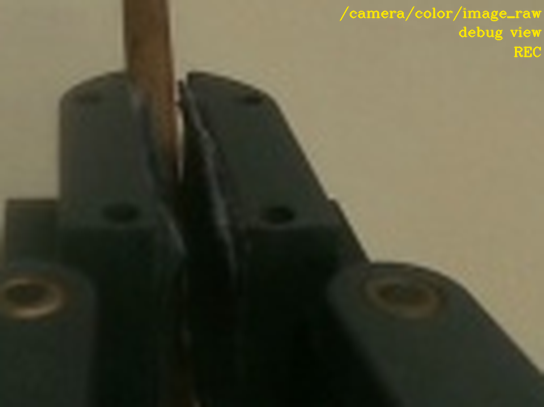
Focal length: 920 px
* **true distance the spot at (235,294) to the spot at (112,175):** 1.6 centimeters
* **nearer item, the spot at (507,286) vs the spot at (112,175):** the spot at (112,175)
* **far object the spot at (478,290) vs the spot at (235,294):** the spot at (478,290)
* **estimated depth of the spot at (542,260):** 24.1 centimeters
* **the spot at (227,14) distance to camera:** 21.5 centimeters
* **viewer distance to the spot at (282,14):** 22.8 centimeters
